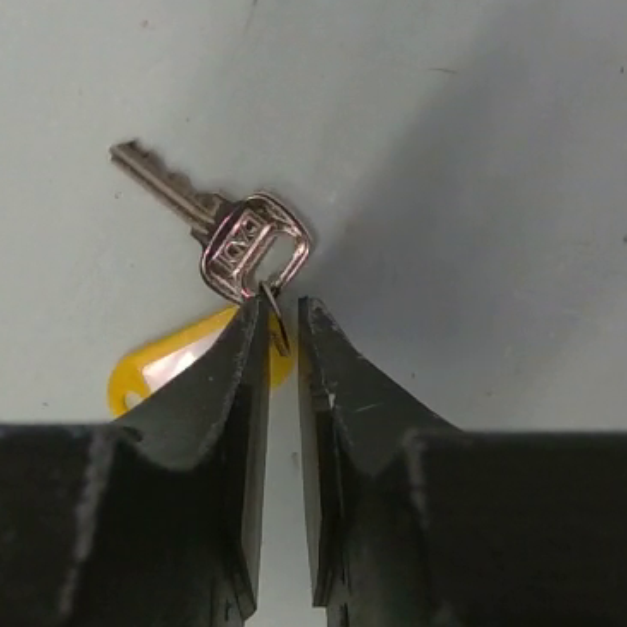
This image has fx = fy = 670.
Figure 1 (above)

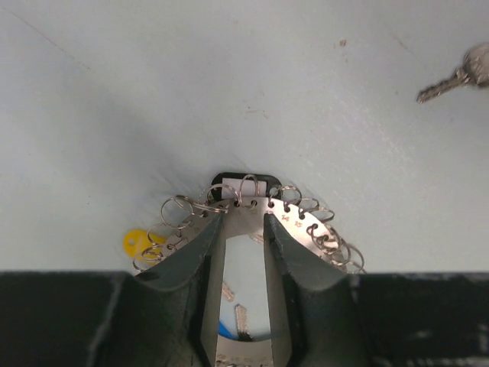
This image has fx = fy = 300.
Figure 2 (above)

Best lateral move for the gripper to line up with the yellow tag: left.
